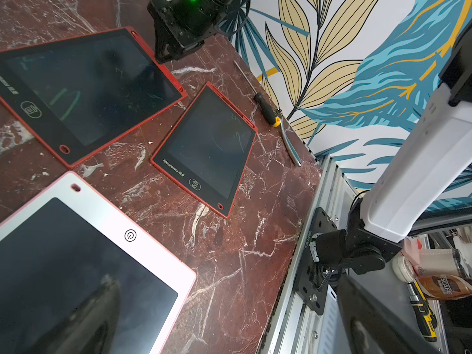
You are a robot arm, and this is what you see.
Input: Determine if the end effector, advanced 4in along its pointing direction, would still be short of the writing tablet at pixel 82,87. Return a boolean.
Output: true
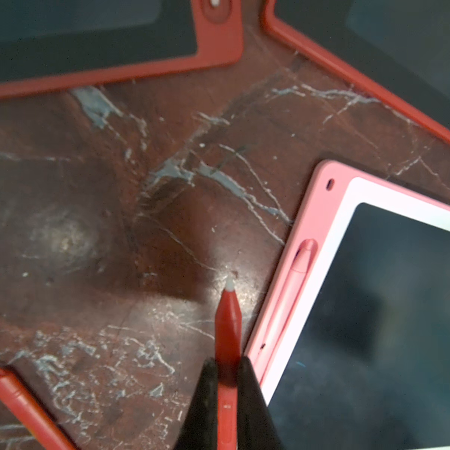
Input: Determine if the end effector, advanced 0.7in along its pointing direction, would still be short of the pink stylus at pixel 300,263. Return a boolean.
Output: true
